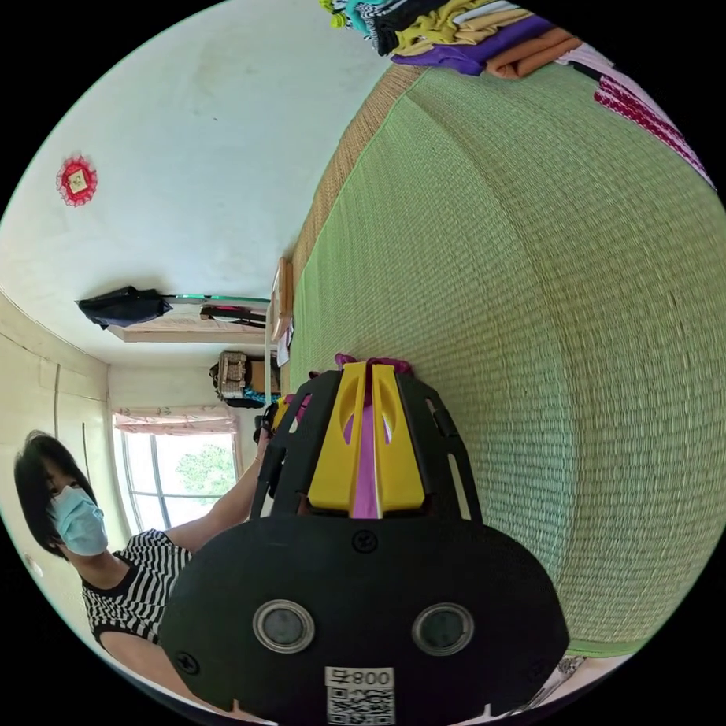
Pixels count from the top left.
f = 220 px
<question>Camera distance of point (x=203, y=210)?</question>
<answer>In this image, the depth of point (x=203, y=210) is roughly 70.3 centimetres.</answer>
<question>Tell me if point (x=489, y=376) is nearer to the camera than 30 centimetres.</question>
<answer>yes</answer>
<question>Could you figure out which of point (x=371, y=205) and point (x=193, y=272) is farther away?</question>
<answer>From the camera's viewpoint, the farther of point (x=371, y=205) and point (x=193, y=272) is point (x=193, y=272).</answer>
